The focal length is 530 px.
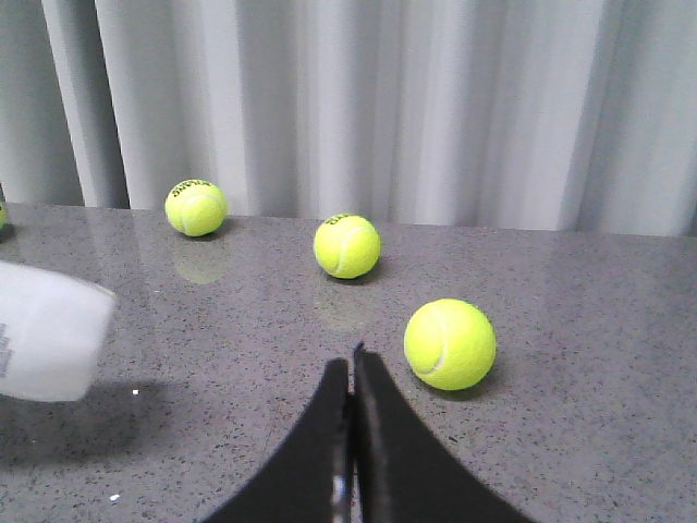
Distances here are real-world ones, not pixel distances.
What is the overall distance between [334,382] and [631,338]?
1.470ft

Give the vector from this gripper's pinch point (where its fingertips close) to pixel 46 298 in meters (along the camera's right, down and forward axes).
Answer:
(-0.161, -0.006, 0.170)

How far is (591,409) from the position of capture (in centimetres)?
38.9

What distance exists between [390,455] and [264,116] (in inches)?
24.36

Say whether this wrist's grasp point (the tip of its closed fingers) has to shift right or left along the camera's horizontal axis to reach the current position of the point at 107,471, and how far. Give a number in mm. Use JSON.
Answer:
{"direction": "left", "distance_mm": 150}

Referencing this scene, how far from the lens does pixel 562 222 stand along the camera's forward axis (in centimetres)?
67.6

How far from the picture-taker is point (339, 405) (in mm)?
91

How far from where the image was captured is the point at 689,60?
588 millimetres

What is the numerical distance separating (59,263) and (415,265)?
38.1 centimetres

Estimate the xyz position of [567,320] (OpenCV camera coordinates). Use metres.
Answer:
(0.203, 0.066, 0.491)

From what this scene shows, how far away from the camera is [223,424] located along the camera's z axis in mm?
369

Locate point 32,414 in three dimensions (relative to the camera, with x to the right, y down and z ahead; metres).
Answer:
(-0.218, 0.115, 0.377)

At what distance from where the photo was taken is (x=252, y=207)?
695mm

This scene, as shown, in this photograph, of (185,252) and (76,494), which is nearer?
(76,494)

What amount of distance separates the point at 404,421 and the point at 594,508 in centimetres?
29.3

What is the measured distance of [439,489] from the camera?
0.067 meters

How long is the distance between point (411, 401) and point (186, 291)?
253 mm

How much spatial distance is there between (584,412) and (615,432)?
0.023 meters

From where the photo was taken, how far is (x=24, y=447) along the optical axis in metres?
0.350

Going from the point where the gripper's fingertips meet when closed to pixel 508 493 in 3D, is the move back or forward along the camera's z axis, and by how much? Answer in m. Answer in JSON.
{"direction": "forward", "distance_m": 0.207}

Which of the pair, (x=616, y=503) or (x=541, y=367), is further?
(x=541, y=367)

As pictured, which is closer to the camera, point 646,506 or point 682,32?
point 646,506

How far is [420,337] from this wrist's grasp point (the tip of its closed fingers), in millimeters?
277

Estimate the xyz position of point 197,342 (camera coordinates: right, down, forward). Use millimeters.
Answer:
(-124, 79, 452)

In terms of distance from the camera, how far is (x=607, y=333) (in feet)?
1.556

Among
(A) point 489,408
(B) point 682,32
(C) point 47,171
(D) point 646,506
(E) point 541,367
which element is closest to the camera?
(D) point 646,506

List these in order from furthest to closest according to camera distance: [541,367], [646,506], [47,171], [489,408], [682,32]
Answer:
[47,171] > [682,32] > [541,367] > [489,408] > [646,506]
